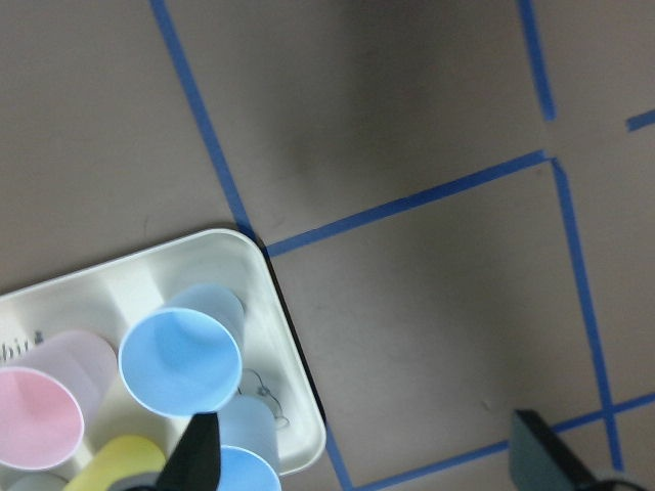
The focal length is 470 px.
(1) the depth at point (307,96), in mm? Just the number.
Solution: 342
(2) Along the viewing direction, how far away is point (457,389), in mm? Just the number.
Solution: 407
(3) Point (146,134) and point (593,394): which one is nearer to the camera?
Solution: point (146,134)
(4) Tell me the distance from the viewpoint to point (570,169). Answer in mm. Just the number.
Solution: 363
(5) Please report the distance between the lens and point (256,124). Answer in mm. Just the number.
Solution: 345
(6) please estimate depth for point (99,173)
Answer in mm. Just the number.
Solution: 349
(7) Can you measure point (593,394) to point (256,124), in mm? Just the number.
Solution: 365
